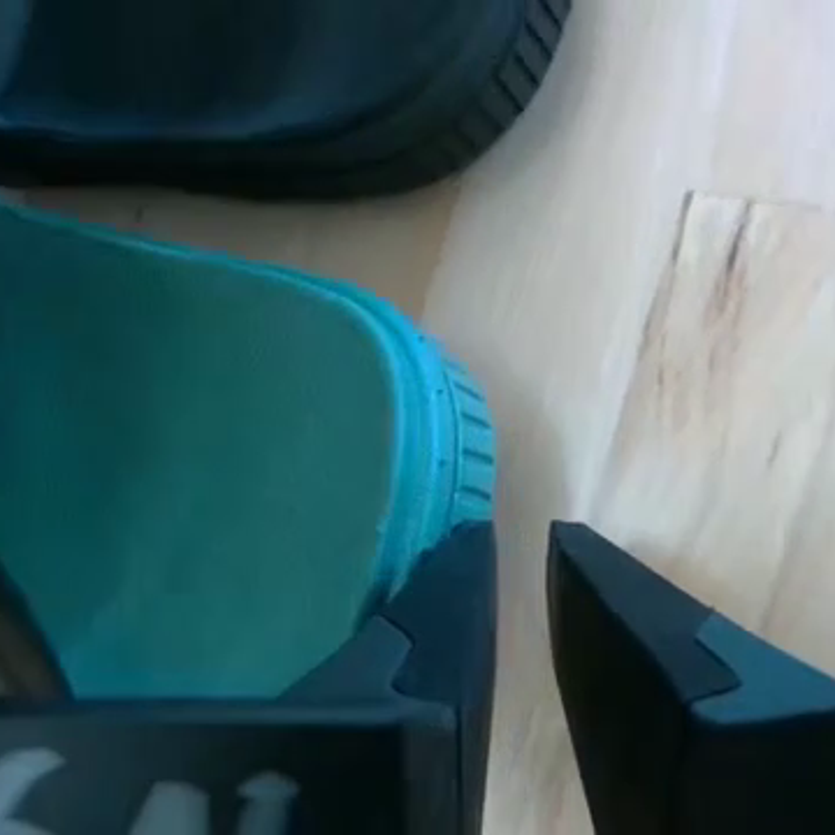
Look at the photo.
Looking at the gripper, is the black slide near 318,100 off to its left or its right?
Horizontally, the black slide near 318,100 is offset from the gripper to the left.

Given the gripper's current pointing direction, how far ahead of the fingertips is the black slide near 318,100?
The axial distance from the jaws to the black slide near 318,100 is 59 mm.

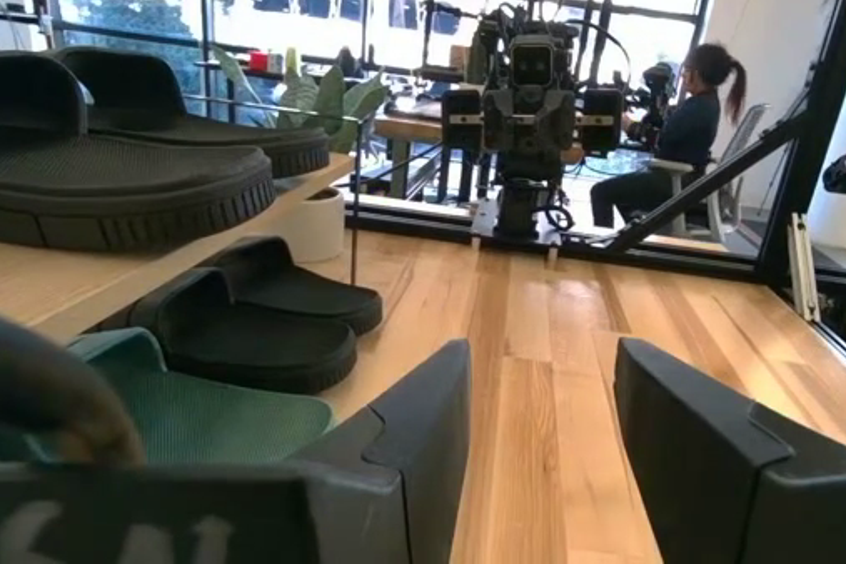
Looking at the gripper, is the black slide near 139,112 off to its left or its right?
Horizontally, the black slide near 139,112 is offset from the gripper to the left.

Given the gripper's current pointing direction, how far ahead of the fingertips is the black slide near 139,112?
The axial distance from the jaws to the black slide near 139,112 is 278 mm.

